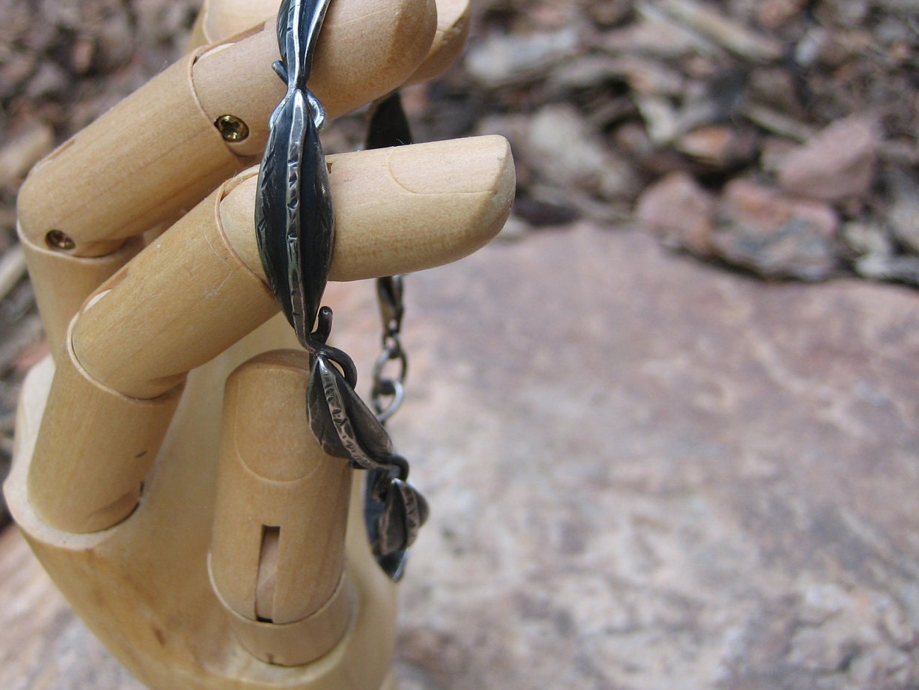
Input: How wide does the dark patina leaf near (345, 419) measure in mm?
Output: The dark patina leaf near (345, 419) is roughly 9 mm across.
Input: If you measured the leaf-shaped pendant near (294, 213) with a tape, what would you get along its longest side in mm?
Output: The estimated length of the leaf-shaped pendant near (294, 213) is 37 mm.
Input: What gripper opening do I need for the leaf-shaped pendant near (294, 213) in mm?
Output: Measured across, the leaf-shaped pendant near (294, 213) comes to 11 mm.
